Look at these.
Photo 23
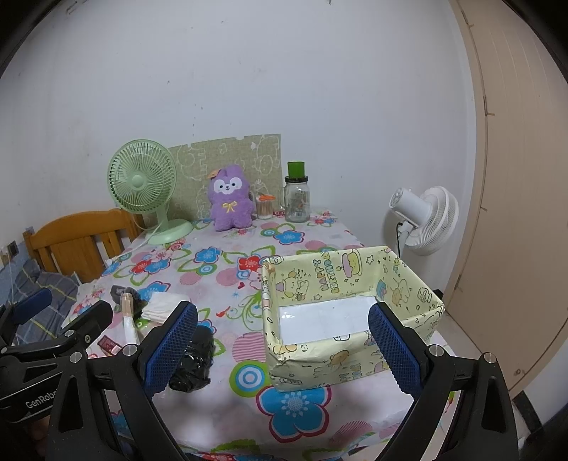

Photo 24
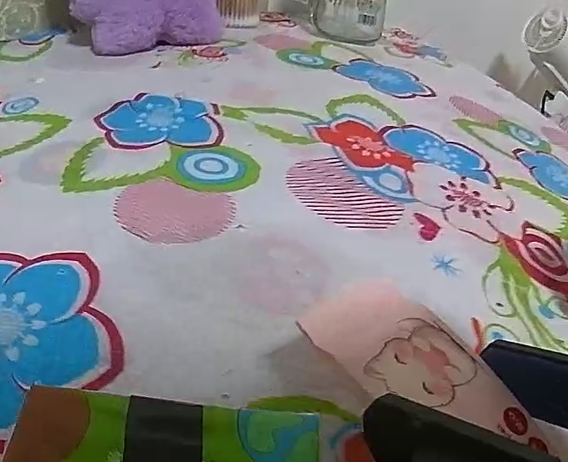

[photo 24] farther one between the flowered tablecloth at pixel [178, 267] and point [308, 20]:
point [308, 20]
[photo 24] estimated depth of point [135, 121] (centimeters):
30.0
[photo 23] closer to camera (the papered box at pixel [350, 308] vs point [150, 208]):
papered box at pixel [350, 308]
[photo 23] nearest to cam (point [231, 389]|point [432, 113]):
point [231, 389]
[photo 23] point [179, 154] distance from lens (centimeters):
66.7
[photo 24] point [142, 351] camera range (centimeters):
16.0
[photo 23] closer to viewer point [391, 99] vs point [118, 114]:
point [118, 114]
